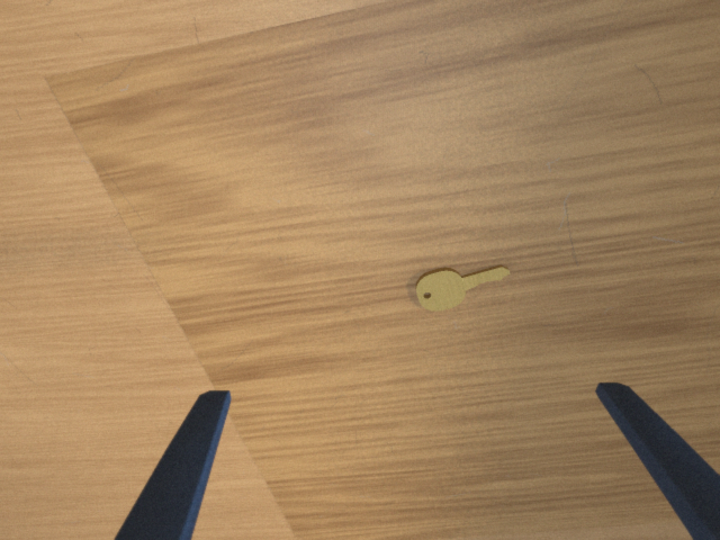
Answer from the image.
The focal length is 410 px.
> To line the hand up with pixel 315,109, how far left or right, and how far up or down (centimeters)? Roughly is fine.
left 3; up 5
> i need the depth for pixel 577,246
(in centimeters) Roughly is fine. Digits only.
20
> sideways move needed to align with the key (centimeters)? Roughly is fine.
right 4
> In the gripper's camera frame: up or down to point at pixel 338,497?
down
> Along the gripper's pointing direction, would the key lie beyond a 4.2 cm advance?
Yes
